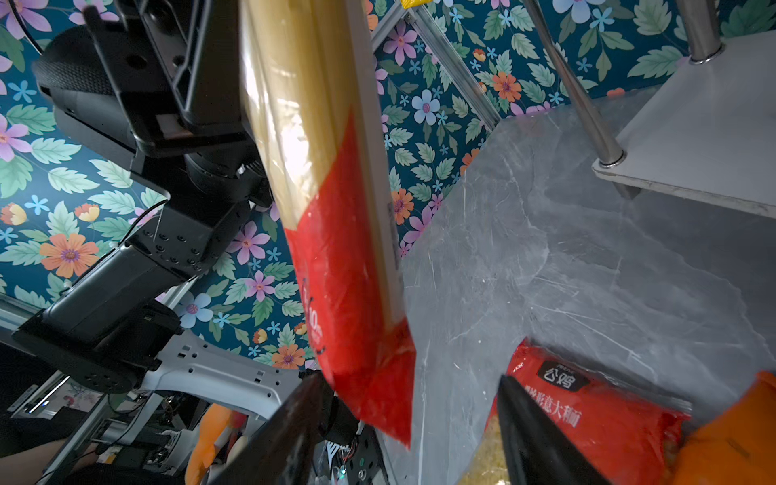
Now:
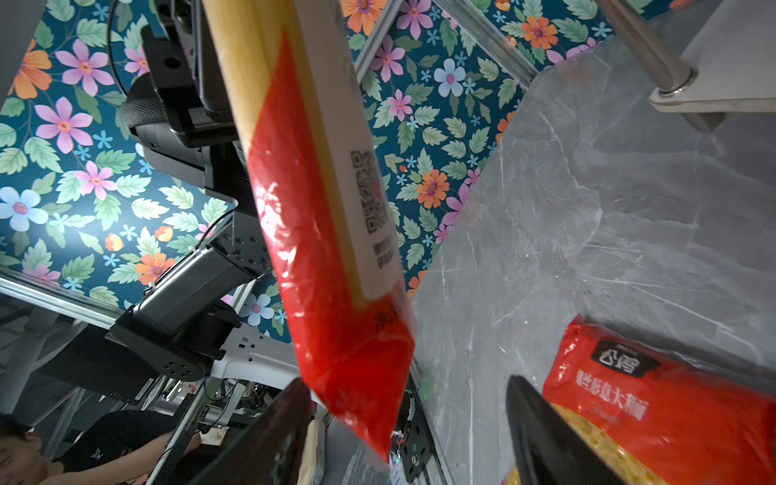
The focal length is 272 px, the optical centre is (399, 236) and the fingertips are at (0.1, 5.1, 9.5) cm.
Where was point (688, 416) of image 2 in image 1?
[609, 423]
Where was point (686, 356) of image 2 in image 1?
[608, 375]
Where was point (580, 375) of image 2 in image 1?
[527, 390]
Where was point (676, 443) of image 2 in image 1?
[600, 445]
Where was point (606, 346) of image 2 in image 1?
[549, 366]
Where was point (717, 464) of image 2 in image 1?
[629, 460]
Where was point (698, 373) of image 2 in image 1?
[616, 389]
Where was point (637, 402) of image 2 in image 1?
[572, 412]
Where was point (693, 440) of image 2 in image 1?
[613, 442]
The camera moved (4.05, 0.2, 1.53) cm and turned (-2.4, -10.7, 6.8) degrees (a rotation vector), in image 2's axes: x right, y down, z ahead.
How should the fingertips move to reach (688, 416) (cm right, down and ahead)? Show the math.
Same point in image 1: (609, 423)
Lens distortion: small
Without the rotation = (609, 423) rotated by (2.4, 10.7, -6.8) degrees = (722, 408)
Disparity in x = 722 − 688 = 34 px
Pixels from centre = 722 − 399 = 323 px
Depth = (focal length × move right − pixels from centre × move ahead) / disparity = (272 × 4.05 − 323 × 1.53) / 34 = (1101.6 − 494.19) / 34 = 607.41 / 34 = 17.9 cm
Right of the camera ≈ 19.0 cm
Down from the camera ≈ 11.2 cm
From the fingertips = (right, down, depth) − fingertips = (19.0, 11.2, 17.9) − (0.1, 5.1, 9.5) = (18.9, 6.1, 8.4) cm
Between the fingers? no
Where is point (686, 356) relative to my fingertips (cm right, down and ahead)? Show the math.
Same point in image 1: (608, 375)
Lens distortion: small
Without the rotation = (608, 375) rotated by (2.4, 10.7, -6.8) degrees = (716, 353)
Disparity in x = 716 − 686 = 30 px
Pixels from centre = 716 − 399 = 317 px
Depth = (focal length × move right − pixels from centre × move ahead) / disparity = (272 × 4.05 − 317 × 1.53) / 30 = (1101.6 − 485.01) / 30 = 616.59 / 30 = 20.6 cm
Right of the camera ≈ 21.8 cm
Down from the camera ≈ 8.5 cm
From the fingertips = (right, down, depth) − fingertips = (21.8, 8.5, 20.6) − (0.1, 5.1, 9.5) = (21.7, 3.4, 11.1) cm
Between the fingers? no
